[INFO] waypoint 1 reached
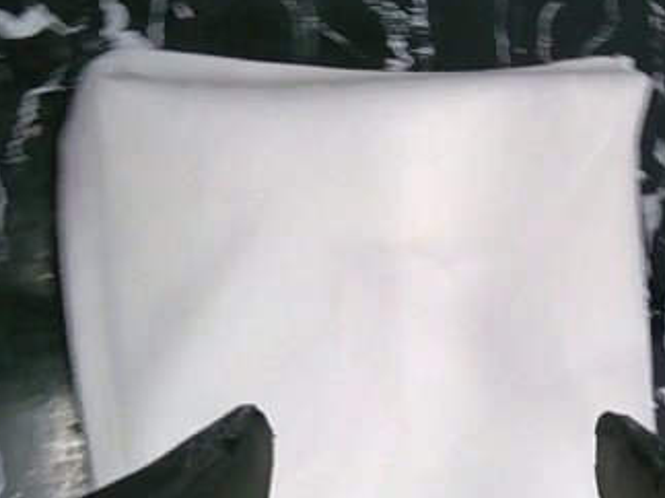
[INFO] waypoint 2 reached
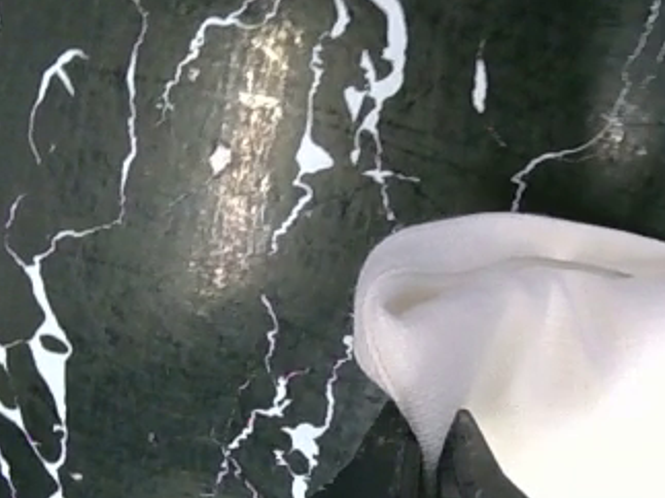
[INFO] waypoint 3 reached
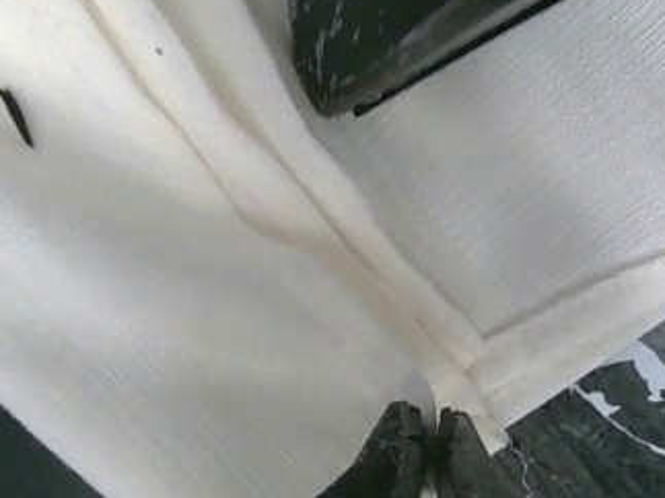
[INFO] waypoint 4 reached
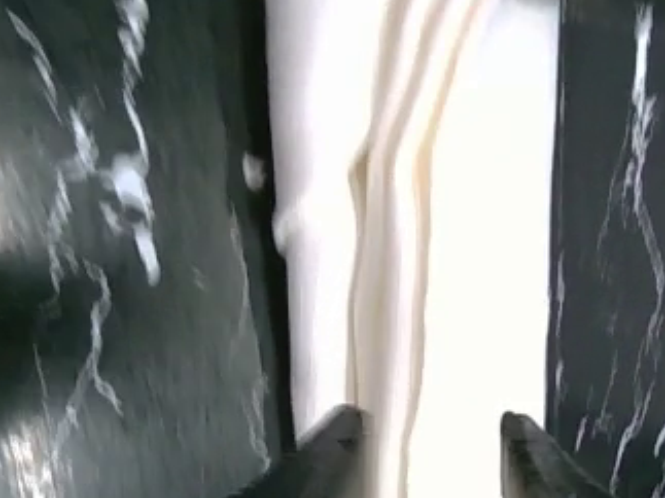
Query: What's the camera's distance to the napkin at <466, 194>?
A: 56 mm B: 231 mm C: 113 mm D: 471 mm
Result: B
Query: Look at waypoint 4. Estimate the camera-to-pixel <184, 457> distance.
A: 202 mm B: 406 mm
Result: A
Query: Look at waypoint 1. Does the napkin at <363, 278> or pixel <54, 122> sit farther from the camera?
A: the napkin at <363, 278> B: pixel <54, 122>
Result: A
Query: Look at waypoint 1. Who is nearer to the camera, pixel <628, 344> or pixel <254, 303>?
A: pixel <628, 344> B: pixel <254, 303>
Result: B
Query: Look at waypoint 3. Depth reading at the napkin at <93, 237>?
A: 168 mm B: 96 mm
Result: A
